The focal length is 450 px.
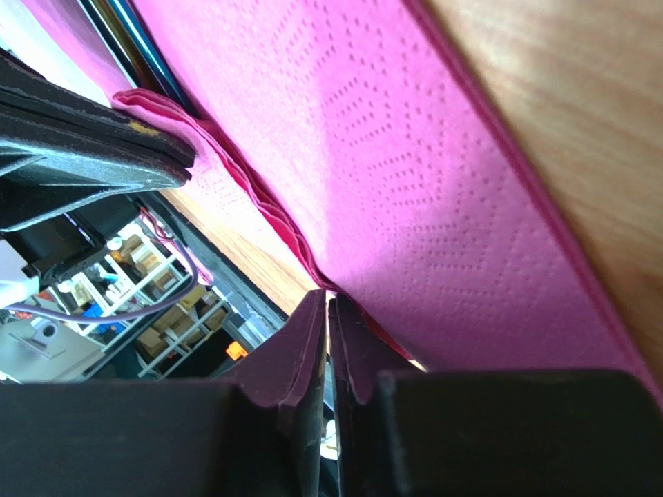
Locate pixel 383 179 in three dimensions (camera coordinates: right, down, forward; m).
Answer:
(0.009, -0.012, 0.074)

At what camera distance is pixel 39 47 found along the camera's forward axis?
286mm

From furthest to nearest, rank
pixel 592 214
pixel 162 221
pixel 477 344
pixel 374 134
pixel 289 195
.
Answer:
pixel 162 221 → pixel 289 195 → pixel 477 344 → pixel 374 134 → pixel 592 214

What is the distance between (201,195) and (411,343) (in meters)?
0.136

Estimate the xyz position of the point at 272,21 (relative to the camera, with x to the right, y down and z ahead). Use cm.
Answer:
(-0.9, -3.3, 6.4)

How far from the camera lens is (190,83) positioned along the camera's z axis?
0.112 m

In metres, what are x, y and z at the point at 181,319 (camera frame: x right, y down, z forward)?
(-1.622, 0.765, 4.808)

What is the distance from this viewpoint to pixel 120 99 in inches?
5.06

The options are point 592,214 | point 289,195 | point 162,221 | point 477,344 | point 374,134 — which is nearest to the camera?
point 592,214

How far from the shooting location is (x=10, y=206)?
0.488 feet

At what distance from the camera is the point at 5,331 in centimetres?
86.6

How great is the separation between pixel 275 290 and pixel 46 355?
878 millimetres

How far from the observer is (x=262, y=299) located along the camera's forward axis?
0.391 m

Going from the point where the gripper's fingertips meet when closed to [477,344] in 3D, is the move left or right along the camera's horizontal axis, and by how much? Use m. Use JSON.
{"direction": "right", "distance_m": 0.032}

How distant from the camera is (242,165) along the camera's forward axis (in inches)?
4.95

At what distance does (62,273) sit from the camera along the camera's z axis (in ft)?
1.539

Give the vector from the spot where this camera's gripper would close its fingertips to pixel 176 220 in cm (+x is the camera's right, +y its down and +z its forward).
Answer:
(-15.4, -4.4, 29.4)

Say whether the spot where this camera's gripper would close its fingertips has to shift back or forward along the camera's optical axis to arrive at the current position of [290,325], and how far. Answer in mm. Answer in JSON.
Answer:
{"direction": "back", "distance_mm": 41}

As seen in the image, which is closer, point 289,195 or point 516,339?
point 516,339

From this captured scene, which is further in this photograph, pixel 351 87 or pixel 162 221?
pixel 162 221

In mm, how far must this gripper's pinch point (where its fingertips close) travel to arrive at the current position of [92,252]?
430

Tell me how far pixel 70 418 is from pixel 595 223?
5.1 centimetres

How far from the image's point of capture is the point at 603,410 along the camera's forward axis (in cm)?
3.2

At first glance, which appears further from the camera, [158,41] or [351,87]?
[158,41]

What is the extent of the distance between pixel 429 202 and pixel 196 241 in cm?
39.6

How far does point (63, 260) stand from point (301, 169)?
1.492 feet

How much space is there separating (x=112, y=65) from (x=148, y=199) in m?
0.325
